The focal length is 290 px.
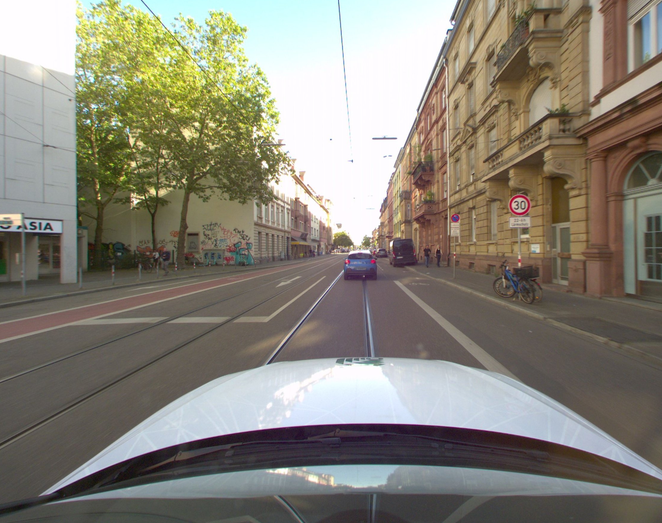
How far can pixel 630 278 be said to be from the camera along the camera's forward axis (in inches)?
274

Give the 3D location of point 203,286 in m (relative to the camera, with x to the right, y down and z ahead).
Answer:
(-5.89, 1.11, 14.24)

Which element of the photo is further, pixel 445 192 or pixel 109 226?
pixel 109 226

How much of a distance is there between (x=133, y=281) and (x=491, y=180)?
19.7 meters

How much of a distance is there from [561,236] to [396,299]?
631 centimetres

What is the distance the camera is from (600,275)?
7310 millimetres

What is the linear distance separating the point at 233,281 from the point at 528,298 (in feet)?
44.0

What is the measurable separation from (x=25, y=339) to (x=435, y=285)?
1181 centimetres

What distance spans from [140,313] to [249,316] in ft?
10.5

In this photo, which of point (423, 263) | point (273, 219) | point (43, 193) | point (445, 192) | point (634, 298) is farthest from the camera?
point (273, 219)

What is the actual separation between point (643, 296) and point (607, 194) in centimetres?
275

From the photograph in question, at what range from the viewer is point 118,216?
1226 inches

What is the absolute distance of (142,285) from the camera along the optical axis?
16.1m

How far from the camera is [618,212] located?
7092 mm

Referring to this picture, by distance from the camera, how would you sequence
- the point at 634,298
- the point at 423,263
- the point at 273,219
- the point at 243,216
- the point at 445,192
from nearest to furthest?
1. the point at 634,298
2. the point at 445,192
3. the point at 423,263
4. the point at 243,216
5. the point at 273,219

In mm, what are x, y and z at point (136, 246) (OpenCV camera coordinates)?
(-19932, -1607, 31737)

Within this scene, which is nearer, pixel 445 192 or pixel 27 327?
pixel 27 327

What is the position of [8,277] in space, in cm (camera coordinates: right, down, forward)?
(-1736, 80, 1736)

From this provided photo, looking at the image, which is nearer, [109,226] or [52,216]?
[52,216]

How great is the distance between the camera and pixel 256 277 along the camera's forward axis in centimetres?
1763

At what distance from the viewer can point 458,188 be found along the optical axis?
20041 millimetres

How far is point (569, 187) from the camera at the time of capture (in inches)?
326

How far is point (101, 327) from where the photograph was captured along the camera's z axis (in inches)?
259
